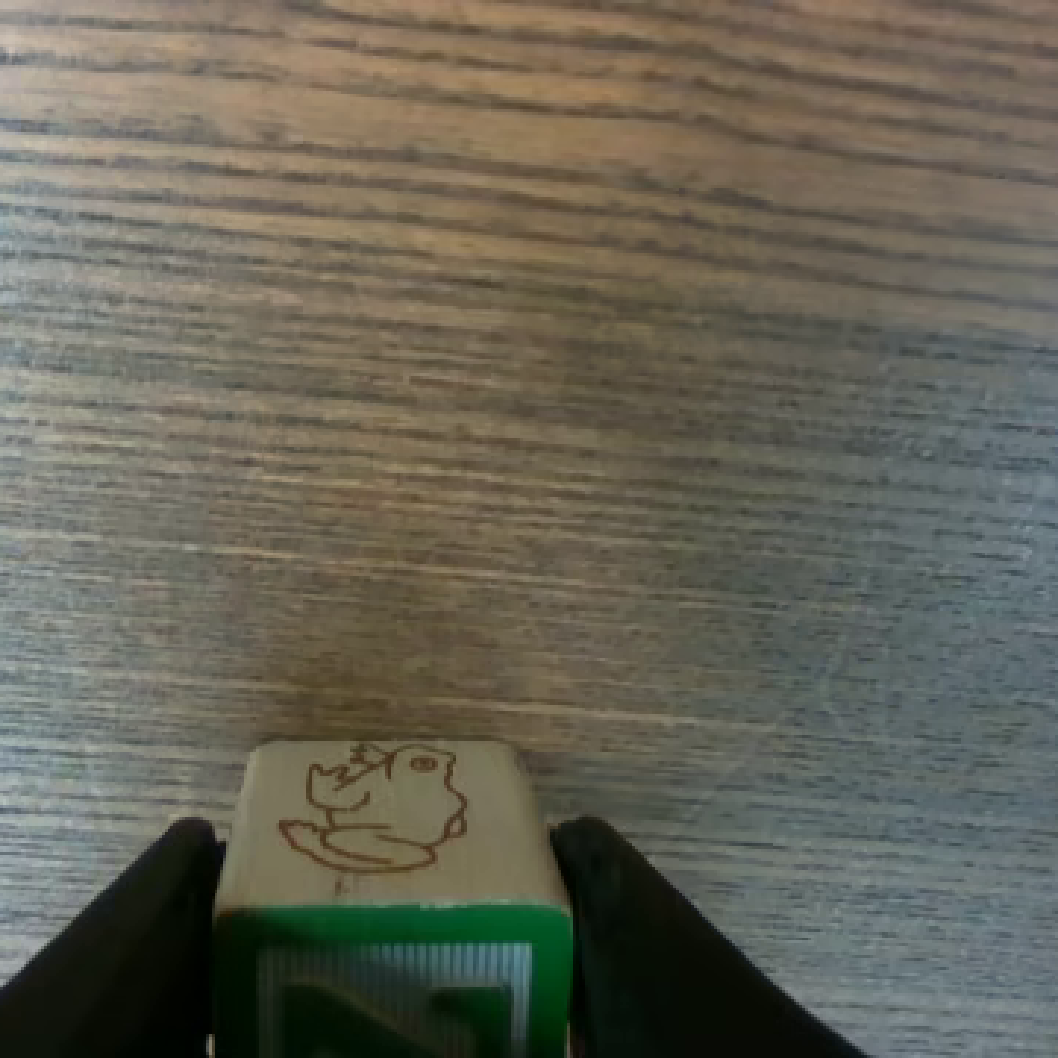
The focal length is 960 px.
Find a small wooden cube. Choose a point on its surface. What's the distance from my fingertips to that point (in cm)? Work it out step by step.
Where the fingertips would meet: pixel (390, 869), depth ~ 9.5 cm
Small wooden cube: pixel (392, 912), depth ~ 7.6 cm
Forward = object depth - fingertip depth = 7.6 - 9.5 = -1.9 cm
Right of the fingertips ~ 0.0 cm
Down from the fingertips ~ -0.3 cm
Distance = sqrt(forward**2 + right**2 + down**2) = sqrt((-1.9)**2 + 0.0**2 + (-0.3)**2) = 1.9 cm
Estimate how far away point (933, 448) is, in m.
0.100
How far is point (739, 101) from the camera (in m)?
0.092
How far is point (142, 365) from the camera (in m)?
0.096
